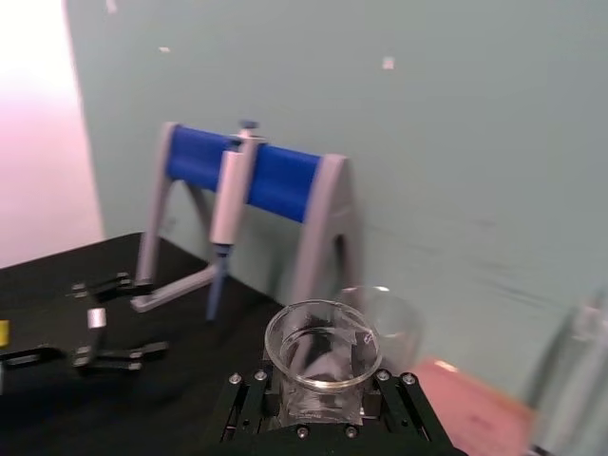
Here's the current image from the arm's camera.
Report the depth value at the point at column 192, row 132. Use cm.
48.6 cm
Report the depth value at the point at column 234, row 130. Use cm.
57.1 cm
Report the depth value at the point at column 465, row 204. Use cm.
37.3 cm
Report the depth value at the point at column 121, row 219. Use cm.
93.9 cm
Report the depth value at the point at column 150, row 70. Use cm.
67.5 cm
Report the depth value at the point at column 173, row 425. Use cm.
38.4 cm
